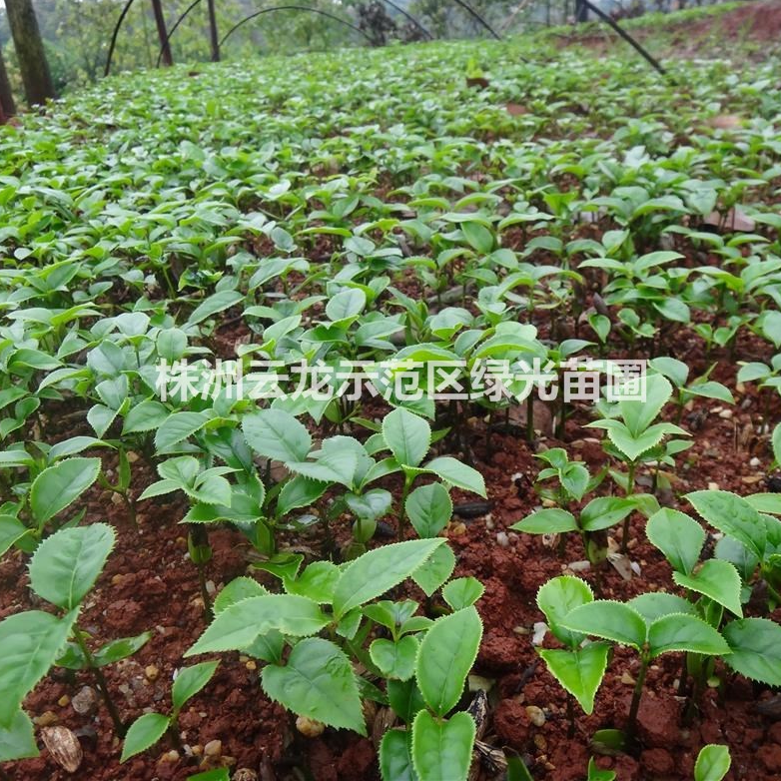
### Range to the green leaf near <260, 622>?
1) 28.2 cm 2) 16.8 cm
1) 28.2 cm

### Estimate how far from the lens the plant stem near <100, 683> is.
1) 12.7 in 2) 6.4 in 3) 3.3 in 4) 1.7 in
1) 12.7 in

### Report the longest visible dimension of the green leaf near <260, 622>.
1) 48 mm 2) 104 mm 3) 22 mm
1) 48 mm

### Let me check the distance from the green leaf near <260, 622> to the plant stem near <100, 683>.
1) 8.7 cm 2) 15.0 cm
1) 8.7 cm

